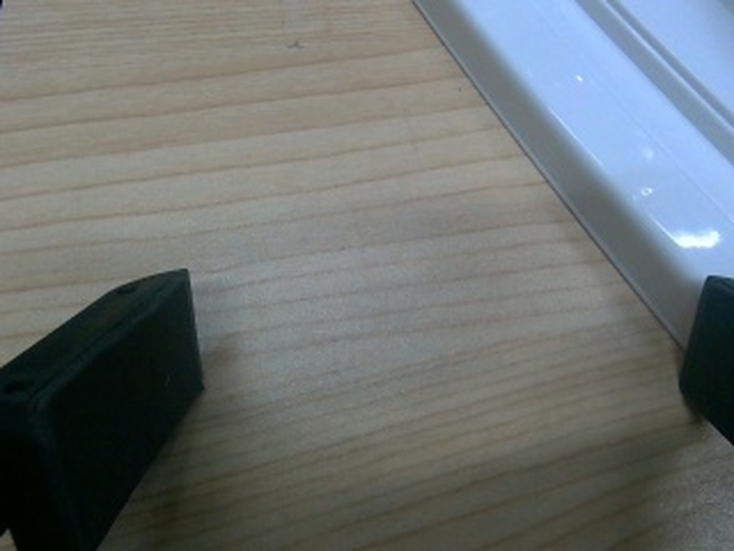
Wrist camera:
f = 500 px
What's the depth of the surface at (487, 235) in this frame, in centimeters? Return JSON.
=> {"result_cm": 11.2}
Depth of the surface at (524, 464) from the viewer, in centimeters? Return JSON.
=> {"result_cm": 9.3}
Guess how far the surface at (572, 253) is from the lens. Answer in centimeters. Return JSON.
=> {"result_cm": 10.9}
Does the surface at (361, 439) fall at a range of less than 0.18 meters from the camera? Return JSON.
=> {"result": true}
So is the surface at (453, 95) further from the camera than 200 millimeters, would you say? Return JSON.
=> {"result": false}
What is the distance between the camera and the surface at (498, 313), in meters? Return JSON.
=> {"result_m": 0.105}
